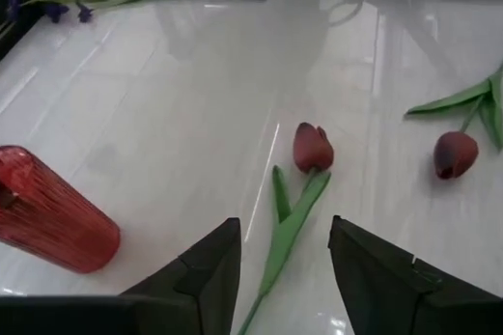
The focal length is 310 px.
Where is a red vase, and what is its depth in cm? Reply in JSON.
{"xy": [12, 201], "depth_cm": 17.7}
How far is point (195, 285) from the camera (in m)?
0.061
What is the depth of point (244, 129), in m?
0.339
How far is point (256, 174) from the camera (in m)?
0.310
